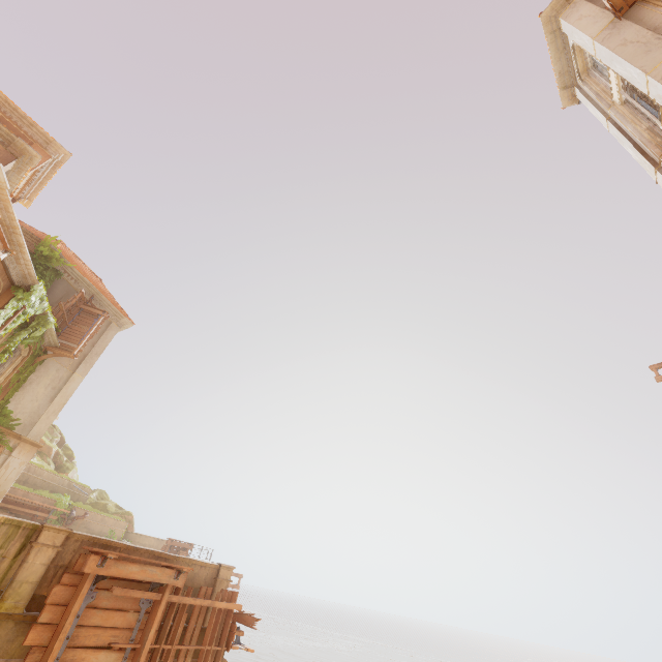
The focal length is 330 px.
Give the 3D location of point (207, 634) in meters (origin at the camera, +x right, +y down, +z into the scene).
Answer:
(-3.46, 8.50, 9.27)

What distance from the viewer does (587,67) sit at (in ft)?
43.8

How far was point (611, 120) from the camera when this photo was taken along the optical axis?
11766mm

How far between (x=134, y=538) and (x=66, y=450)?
1444cm

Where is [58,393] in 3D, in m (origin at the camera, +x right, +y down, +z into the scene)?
(-14.89, 3.42, 18.08)

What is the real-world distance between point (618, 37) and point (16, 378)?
26743 millimetres

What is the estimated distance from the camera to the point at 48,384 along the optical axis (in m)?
17.7

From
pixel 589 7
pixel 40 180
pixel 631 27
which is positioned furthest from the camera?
pixel 40 180

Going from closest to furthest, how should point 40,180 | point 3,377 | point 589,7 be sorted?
point 589,7 < point 3,377 < point 40,180

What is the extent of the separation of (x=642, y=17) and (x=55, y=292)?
26.3m

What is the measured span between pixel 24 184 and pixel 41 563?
21.1 meters

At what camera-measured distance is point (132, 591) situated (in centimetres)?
798

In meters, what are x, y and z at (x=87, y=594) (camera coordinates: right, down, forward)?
(-5.47, 5.91, 7.43)

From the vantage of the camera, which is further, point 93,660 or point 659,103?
point 659,103

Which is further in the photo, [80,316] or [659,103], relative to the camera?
[80,316]

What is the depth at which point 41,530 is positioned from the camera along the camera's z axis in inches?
285

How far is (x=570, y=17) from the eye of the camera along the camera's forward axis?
40.0ft

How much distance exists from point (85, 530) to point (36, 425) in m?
12.1

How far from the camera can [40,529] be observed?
7273 mm

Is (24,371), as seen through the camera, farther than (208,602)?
Yes

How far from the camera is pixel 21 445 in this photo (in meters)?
16.2

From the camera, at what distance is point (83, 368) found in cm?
1938

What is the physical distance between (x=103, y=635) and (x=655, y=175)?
1875cm
